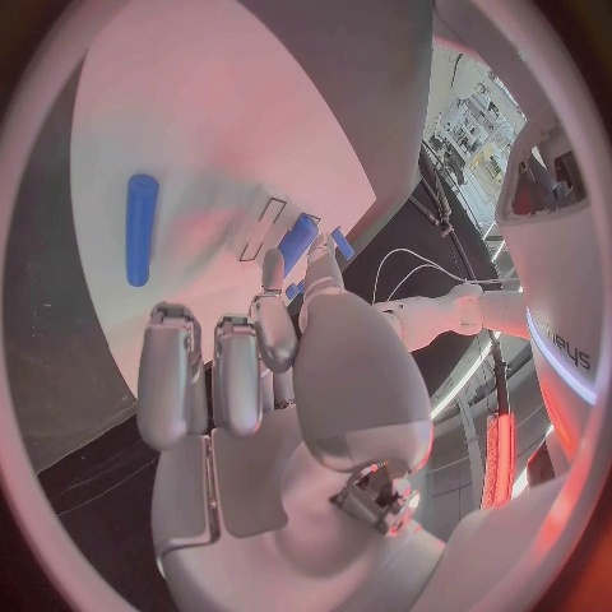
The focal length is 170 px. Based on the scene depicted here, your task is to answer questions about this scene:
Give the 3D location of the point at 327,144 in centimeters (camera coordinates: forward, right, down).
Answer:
(11.5, 2.2, -10.4)

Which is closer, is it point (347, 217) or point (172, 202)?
point (172, 202)

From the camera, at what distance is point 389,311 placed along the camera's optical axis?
0.368m

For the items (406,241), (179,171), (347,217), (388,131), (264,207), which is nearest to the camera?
(179,171)

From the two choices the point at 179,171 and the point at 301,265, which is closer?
the point at 179,171

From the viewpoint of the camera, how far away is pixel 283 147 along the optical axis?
3.72 inches

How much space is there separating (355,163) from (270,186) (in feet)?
0.360

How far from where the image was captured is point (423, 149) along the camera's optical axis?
0.430m

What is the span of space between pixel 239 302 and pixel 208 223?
0.422 feet

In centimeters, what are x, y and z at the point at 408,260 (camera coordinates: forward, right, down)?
(68.6, 49.8, -16.5)

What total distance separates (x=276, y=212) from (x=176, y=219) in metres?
0.072

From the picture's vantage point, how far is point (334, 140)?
0.117 m

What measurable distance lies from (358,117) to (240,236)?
132 mm

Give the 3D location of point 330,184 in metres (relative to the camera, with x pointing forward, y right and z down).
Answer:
(0.163, 0.033, -0.103)

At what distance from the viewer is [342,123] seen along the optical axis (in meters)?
0.105

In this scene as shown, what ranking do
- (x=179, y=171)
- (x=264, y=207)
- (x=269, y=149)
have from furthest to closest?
(x=264, y=207) > (x=269, y=149) > (x=179, y=171)

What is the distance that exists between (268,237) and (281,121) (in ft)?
0.250

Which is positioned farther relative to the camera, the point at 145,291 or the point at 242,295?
the point at 242,295

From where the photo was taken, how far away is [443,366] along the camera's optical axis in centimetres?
85.8

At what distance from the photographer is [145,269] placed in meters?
0.072

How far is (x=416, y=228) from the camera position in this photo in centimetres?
63.5

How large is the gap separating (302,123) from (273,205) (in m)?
0.052

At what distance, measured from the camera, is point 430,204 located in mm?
564
